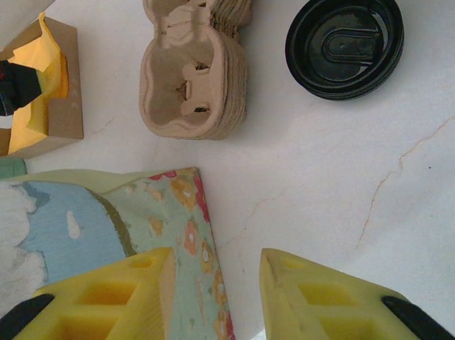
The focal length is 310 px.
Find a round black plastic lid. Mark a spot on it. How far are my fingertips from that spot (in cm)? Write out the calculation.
Where the fingertips would meet: at (217, 262), depth: about 9.4 cm
Round black plastic lid: at (345, 37), depth: about 26.0 cm
Ahead = object depth - fingertip depth = 26.0 - 9.4 = 16.6 cm
Right of the fingertips: about 11.1 cm
Down from the fingertips: about -13.2 cm
Distance = sqrt(ahead^2 + right^2 + down^2) = sqrt(16.6^2 + 11.1^2 + (-13.2)^2) = 23.9 cm
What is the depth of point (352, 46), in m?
0.26
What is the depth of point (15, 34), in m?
0.72
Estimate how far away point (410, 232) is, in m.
0.25
